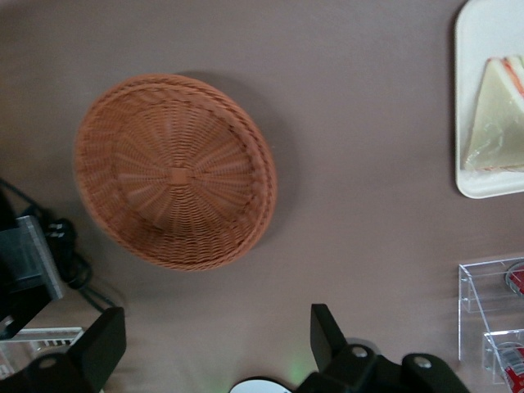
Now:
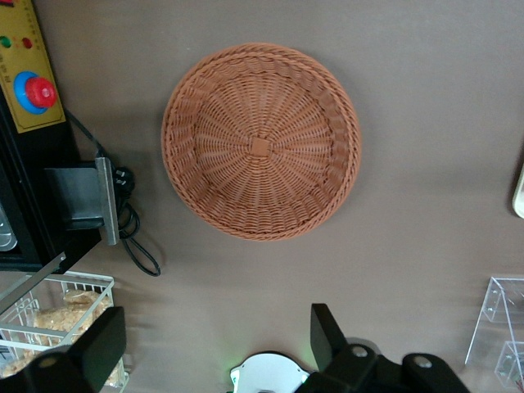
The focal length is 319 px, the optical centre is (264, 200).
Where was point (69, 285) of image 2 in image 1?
[40, 343]
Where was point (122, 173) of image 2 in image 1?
[58, 226]
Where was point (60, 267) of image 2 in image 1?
[7, 331]
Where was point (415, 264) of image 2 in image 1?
[375, 265]
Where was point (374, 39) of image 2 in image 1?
[263, 46]
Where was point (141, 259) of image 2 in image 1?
[103, 306]
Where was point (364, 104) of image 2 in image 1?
[273, 112]
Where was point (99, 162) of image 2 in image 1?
[22, 221]
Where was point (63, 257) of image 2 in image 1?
[9, 321]
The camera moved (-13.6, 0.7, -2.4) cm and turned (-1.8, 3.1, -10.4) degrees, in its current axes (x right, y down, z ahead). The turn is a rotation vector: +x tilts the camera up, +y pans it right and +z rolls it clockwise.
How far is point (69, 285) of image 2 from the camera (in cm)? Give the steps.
In image 1: (40, 343)
Lens distortion: small
Without the rotation = (40, 343) rotated by (1.8, -3.1, 10.4) degrees = (-6, 292)
Shift in x = -6 - 69 = -75 px
Pixels from centre = -6 - 264 = -270 px
Depth = (focal length · move right - pixels from centre · move ahead) / shift = (319 · (-13.6) - (-270) · (-2.4)) / (-75) = (-4338.4 - 648) / (-75) = -4986.4 / (-75) = 66.5 cm
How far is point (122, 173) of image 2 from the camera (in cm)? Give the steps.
In image 1: (58, 226)
Lens distortion: small
Without the rotation = (58, 226) rotated by (1.8, -3.1, 10.4) degrees = (32, 176)
Shift in x = 32 - 122 = -90 px
Pixels from centre = 32 - 264 = -232 px
Depth = (focal length · move right - pixels from centre · move ahead) / shift = (319 · (-13.6) - (-232) · (-2.4)) / (-90) = (-4338.4 - 556.8) / (-90) = -4895.2 / (-90) = 54.4 cm
